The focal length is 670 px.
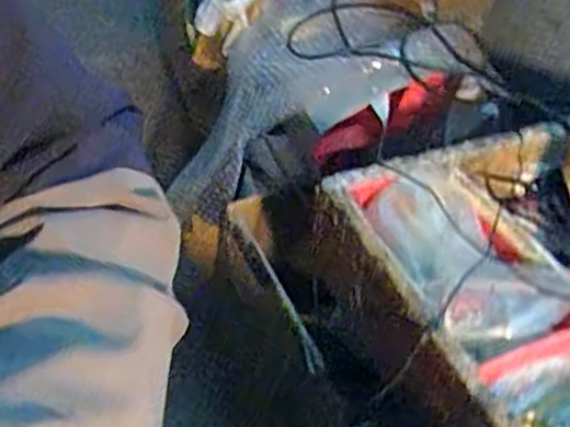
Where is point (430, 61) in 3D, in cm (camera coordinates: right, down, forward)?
(17.9, -18.7, 82.2)

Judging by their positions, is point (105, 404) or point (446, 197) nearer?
point (105, 404)

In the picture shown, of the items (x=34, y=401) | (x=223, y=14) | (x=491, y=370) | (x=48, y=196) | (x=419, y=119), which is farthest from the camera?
(x=223, y=14)

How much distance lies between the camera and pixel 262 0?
101.9cm

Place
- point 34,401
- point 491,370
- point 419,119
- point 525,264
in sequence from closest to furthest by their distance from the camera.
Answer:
1. point 34,401
2. point 491,370
3. point 525,264
4. point 419,119

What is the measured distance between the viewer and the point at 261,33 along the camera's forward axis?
3.239ft

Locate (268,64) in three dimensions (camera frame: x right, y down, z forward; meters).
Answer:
(-0.024, -0.212, 0.955)

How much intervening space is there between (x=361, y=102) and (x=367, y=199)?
275mm

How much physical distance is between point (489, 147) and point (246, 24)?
0.493 meters

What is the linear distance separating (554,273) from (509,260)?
3.7cm

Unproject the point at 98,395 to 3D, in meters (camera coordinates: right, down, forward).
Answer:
(-0.061, 0.060, 0.223)

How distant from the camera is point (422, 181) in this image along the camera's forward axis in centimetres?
59.5

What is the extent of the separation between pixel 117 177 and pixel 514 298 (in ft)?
1.098

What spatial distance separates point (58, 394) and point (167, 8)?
1.017 meters

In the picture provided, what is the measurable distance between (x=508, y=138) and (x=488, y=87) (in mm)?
193

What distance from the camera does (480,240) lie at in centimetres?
56.2

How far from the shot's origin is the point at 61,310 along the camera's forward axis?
249 millimetres

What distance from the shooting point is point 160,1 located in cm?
114.8

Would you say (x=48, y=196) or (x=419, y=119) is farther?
(x=419, y=119)

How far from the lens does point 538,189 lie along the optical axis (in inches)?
26.92

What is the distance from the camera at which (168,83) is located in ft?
3.781

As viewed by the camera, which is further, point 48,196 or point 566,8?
point 566,8

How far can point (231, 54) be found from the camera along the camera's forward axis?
104.7 cm
